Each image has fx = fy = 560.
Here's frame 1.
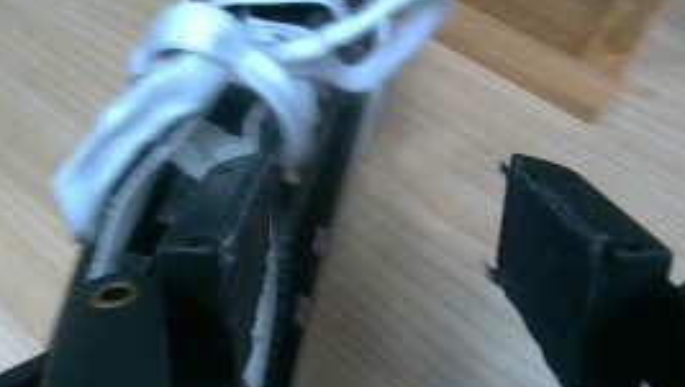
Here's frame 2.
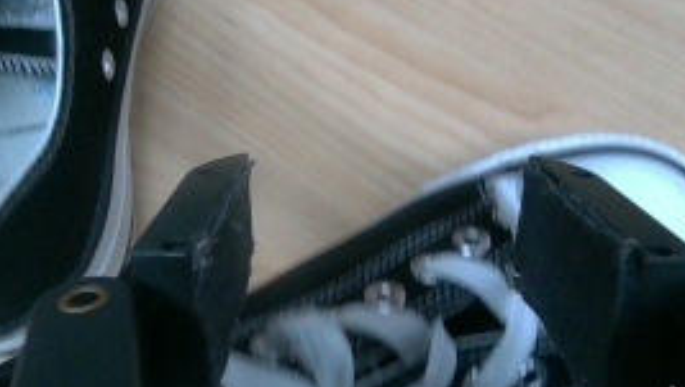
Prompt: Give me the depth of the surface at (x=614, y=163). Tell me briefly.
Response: 0.177 m from the camera.

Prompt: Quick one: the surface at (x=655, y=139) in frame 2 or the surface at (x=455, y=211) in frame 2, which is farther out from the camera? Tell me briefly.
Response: I think the surface at (x=655, y=139) in frame 2.

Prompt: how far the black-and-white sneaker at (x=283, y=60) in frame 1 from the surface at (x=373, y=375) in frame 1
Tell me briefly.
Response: ~0.106 m

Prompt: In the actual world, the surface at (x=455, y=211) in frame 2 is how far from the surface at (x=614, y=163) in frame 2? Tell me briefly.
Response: It's about 0.059 m.

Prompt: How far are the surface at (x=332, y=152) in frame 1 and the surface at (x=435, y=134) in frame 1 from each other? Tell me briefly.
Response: That's roughly 0.076 m.

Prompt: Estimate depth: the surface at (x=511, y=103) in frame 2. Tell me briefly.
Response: The depth is 0.228 m.

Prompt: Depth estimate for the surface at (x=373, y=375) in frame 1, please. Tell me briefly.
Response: 0.185 m, roughly.

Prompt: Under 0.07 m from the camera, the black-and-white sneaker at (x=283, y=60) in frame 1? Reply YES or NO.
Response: NO

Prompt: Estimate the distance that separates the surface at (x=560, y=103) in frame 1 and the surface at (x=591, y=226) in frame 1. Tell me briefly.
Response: That's roughly 0.184 m.

